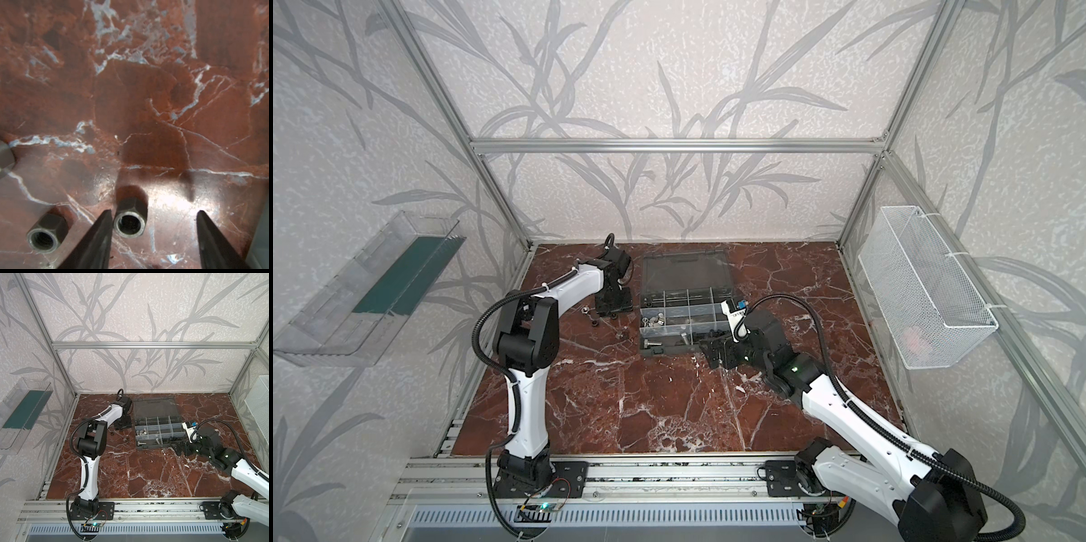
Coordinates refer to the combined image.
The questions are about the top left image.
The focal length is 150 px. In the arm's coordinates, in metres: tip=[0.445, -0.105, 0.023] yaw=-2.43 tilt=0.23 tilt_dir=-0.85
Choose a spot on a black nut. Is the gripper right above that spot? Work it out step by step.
Black nut: pixel (130, 221)
Going straight down, the gripper lands at: (155, 206)
Gap right in the picture ≈ -0.017 m
Gap up in the picture ≈ -0.005 m
Picture right, in the arm's axes = (cos(yaw), sin(yaw)) = (cos(-2.43), sin(-2.43)) = (-0.757, -0.653)
Picture up, in the arm's axes = (-sin(yaw), cos(yaw)) = (0.653, -0.757)
Move = gap right · picture right + gap up · picture up = -0.017 · (-0.757, -0.653) + (-0.005) · (0.653, -0.757) = (0.010, 0.015) m
Target = tip + move = (0.445, -0.105) + (0.010, 0.015) = (0.455, -0.090) m
Distance to move = √(0.010² + 0.015²) = 0.018 m
Lined up (within 0.02 m)? 0.018 < 0.02, so yes
